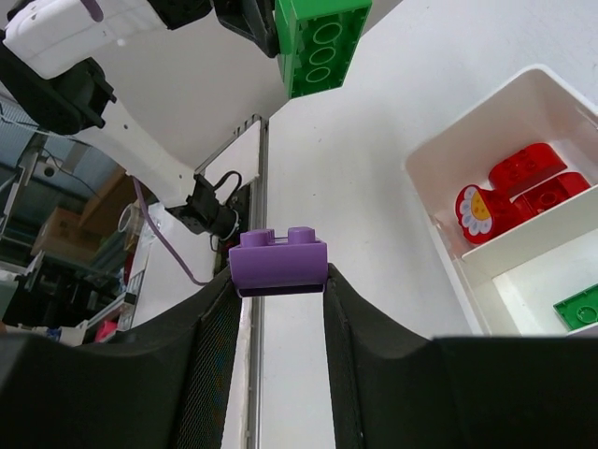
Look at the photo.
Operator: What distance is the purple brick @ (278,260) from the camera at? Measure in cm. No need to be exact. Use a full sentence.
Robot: The purple brick @ (278,260) has a depth from the camera of 12 cm.
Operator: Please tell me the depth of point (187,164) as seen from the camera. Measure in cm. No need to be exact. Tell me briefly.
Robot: Judging by eye, point (187,164) is 106 cm from the camera.
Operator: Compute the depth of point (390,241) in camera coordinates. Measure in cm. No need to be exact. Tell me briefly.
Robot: The depth of point (390,241) is 46 cm.
